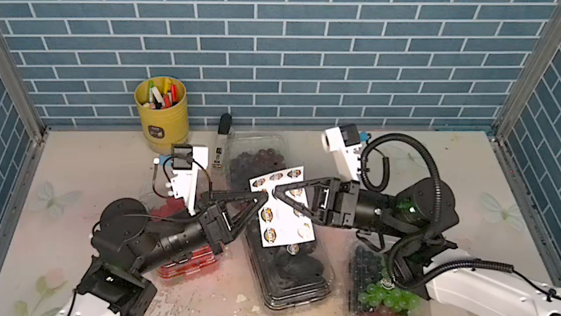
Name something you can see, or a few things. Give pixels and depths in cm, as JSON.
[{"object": "clear box of mixed grapes", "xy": [376, 309], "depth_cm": 87.7}]
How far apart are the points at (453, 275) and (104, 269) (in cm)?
44.4
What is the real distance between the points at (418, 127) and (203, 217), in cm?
84.8
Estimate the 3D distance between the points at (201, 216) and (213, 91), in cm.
62.0
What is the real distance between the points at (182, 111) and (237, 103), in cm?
17.3
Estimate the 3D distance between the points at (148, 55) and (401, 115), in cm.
64.7
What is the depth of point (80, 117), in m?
1.257
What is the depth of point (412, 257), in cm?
65.8
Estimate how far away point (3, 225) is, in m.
1.112
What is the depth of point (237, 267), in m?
0.995
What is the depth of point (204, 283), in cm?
96.8
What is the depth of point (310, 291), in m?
0.859
